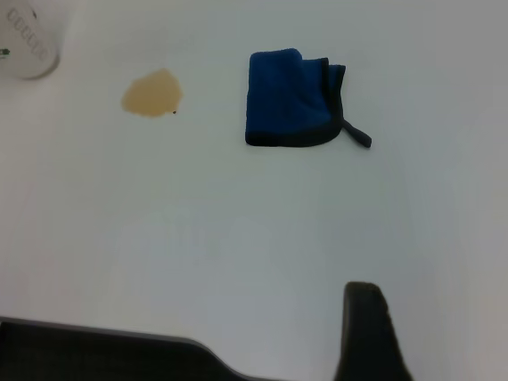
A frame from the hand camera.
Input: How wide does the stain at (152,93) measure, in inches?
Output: Looks like 2.6 inches.
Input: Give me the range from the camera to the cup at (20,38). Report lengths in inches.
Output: About 22.6 inches.
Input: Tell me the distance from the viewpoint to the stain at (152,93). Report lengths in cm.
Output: It's about 61.5 centimetres away.
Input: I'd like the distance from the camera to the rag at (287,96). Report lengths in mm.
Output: Close to 593 millimetres.
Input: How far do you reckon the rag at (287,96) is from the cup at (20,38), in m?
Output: Close to 0.288 metres.
